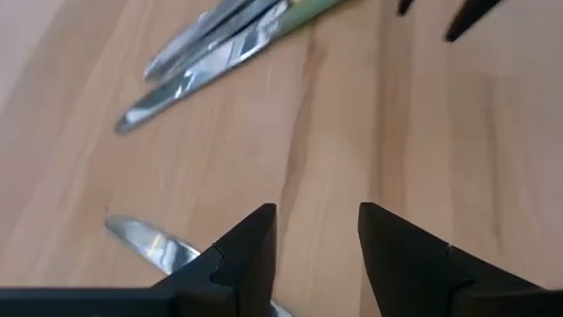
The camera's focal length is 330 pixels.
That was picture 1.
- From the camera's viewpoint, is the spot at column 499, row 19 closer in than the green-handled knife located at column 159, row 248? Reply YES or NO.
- NO
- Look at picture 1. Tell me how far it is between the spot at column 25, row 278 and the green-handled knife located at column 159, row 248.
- Estimated: 6.8 cm.
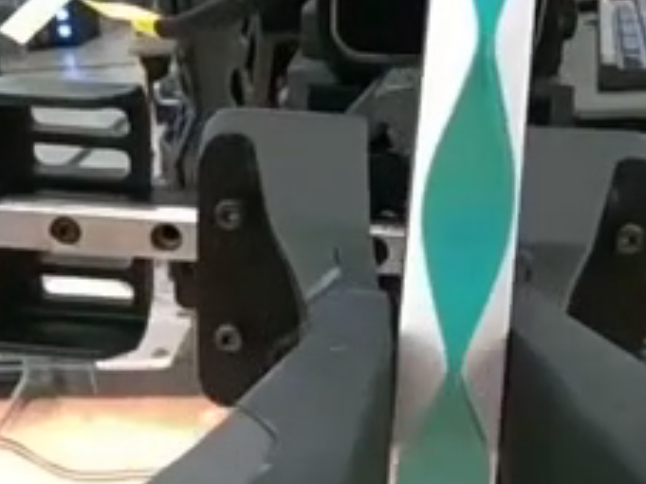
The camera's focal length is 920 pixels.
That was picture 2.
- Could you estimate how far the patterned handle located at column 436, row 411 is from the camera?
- About 9.6 cm.
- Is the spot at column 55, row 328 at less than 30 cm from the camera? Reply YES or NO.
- YES
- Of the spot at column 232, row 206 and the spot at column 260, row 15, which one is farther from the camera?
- The spot at column 260, row 15, I'd say.
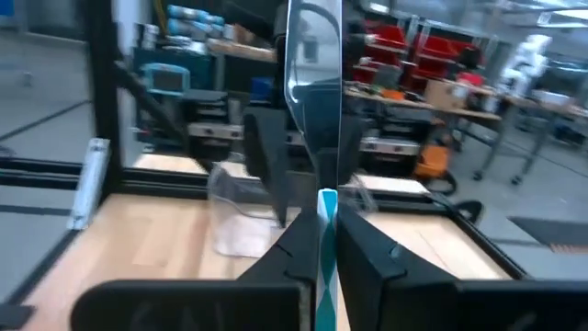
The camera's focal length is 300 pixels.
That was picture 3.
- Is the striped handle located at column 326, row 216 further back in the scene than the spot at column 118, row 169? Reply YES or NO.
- NO
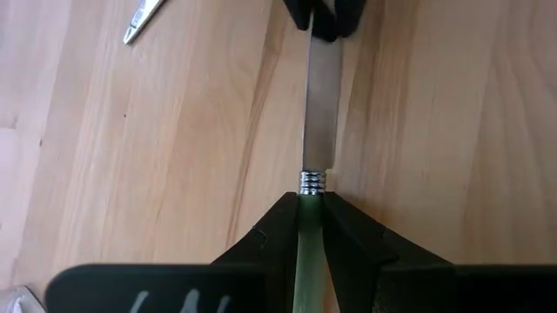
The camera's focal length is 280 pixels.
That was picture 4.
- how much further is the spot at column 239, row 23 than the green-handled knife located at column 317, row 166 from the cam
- Roughly 3.4 cm farther from the camera.
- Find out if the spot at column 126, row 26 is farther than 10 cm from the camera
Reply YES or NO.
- YES
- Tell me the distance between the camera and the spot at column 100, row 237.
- Somewhere near 16.9 cm.
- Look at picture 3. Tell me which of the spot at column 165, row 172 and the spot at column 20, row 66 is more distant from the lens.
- Probably the spot at column 20, row 66.
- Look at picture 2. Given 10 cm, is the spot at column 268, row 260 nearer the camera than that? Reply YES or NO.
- NO
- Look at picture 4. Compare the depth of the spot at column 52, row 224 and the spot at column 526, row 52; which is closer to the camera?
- That's the spot at column 526, row 52.
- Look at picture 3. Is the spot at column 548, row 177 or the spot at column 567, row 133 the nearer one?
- That would be the spot at column 548, row 177.
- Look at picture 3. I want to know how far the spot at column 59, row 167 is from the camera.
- 54.8 cm from the camera.
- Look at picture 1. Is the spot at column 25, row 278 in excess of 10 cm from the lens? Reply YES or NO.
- YES
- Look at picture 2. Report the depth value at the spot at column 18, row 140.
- 17.9 cm from the camera.
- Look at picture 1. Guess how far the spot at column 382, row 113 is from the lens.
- The spot at column 382, row 113 sits about 20.8 cm away.
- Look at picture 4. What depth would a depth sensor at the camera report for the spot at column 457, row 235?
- Somewhere near 9.1 cm.
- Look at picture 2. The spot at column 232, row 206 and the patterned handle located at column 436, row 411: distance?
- Just about 7.1 cm.
